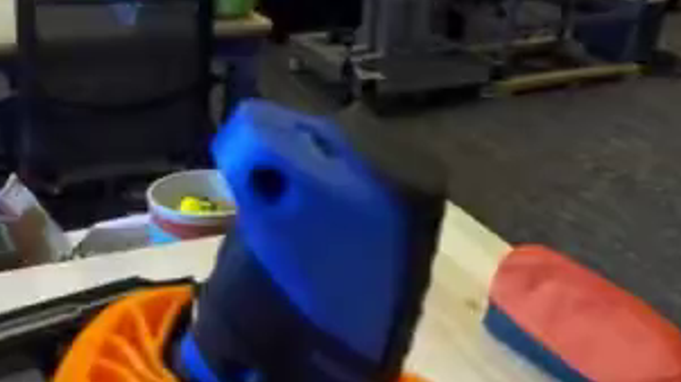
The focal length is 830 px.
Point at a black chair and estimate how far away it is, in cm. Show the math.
Location: (109, 73)
Edge pixels: (19, 88), (209, 88)
Apparent size = 209 − 19 = 190 px
Real size ≈ 46.1 cm
Distance = focal length × real size / apparent size = 830 × 46.1 / 190 = 201.4 cm
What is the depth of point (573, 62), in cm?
491.2
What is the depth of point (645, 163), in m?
3.759
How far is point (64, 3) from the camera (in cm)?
179.7
